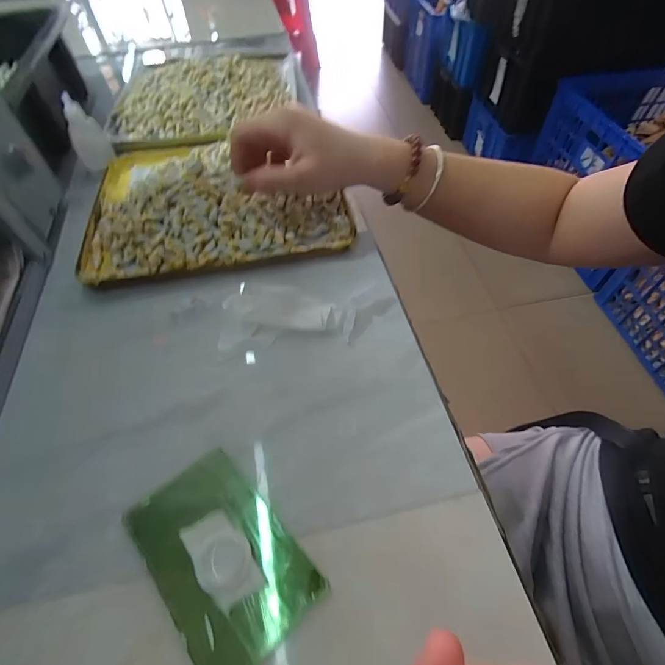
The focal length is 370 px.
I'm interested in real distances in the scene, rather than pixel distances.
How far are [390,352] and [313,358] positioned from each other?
0.189 ft

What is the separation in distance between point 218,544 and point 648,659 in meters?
0.308

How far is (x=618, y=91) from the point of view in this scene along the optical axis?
1269 millimetres

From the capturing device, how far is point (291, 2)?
210.7 cm

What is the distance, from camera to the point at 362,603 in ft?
0.631

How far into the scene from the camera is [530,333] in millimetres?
1274

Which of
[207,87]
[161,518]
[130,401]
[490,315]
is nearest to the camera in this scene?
[161,518]

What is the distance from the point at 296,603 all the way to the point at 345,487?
0.061 meters

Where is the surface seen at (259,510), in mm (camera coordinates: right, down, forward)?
(-42, 102, 213)

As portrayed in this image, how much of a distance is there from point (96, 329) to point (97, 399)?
0.065 meters

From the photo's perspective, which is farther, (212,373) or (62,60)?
(62,60)

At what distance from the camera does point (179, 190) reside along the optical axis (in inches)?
13.87

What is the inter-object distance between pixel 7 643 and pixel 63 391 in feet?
0.466

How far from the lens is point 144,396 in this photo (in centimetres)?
26.2

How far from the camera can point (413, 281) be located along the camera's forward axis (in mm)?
1270

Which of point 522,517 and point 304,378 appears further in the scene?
point 522,517

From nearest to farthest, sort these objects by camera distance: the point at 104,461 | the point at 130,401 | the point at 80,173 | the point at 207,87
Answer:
1. the point at 104,461
2. the point at 130,401
3. the point at 80,173
4. the point at 207,87

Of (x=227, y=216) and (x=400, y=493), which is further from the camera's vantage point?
(x=227, y=216)

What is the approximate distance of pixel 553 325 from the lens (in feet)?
4.103

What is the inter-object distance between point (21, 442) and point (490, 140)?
5.917 feet

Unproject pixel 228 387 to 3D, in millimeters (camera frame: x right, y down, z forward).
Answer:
(-73, 38, 260)

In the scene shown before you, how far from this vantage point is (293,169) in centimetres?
29.7

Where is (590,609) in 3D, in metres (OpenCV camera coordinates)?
(0.202, 0.217, 0.291)
